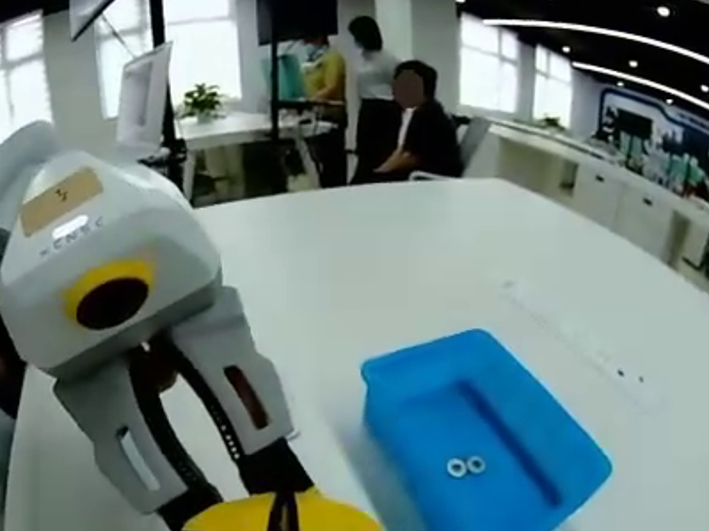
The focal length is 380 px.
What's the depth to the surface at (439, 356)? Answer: 29.4 centimetres.
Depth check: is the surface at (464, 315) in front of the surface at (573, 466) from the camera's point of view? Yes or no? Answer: No.
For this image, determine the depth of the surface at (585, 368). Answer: 34.9 centimetres.
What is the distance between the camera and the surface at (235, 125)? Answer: 232.6 centimetres.
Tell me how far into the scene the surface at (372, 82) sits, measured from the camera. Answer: 247.7 centimetres.
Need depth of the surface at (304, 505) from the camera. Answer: 9.2 centimetres.
